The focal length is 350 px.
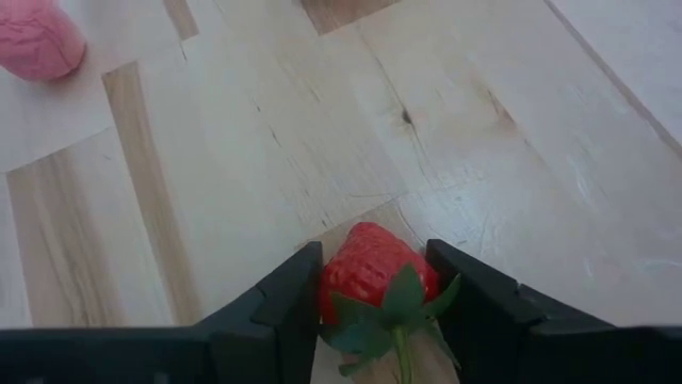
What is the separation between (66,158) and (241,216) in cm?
7.4

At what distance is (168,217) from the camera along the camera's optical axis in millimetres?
121

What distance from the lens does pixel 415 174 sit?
120mm

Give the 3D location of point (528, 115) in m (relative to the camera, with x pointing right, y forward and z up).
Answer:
(0.067, 0.124, 0.028)

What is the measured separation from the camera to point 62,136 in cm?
13.3

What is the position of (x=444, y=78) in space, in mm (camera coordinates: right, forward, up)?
(39, 131, 44)

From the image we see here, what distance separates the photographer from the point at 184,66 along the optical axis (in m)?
0.139

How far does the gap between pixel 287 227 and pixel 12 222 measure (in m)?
0.100

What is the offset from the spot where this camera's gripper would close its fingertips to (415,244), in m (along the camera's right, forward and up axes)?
(0.013, 0.004, 0.002)

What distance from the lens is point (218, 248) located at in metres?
0.117

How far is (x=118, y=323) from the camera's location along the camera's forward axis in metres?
0.111

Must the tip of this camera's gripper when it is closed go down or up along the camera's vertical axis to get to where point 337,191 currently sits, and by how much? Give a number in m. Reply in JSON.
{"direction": "up", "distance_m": 0.019}

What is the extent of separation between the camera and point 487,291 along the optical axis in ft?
0.231

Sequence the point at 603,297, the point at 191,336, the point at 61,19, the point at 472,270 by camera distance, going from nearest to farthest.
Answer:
the point at 191,336, the point at 472,270, the point at 603,297, the point at 61,19

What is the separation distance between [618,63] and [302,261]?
0.138m

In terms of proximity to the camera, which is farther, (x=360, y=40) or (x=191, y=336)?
(x=360, y=40)

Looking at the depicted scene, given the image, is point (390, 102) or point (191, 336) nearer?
point (191, 336)

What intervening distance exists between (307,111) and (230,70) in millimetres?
37

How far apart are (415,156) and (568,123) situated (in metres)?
0.056

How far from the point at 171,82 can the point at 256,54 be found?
3.6cm

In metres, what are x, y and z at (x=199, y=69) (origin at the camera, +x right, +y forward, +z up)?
(-0.057, 0.138, 0.050)

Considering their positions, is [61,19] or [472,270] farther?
[61,19]

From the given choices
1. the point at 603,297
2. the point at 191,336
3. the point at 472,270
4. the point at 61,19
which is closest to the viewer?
the point at 191,336

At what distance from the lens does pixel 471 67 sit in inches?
5.18

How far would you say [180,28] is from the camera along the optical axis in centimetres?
14.5

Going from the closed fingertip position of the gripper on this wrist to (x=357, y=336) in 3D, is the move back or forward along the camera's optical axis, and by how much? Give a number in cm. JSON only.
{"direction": "back", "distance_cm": 2.3}

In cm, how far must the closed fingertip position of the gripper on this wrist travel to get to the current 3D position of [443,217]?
2.6
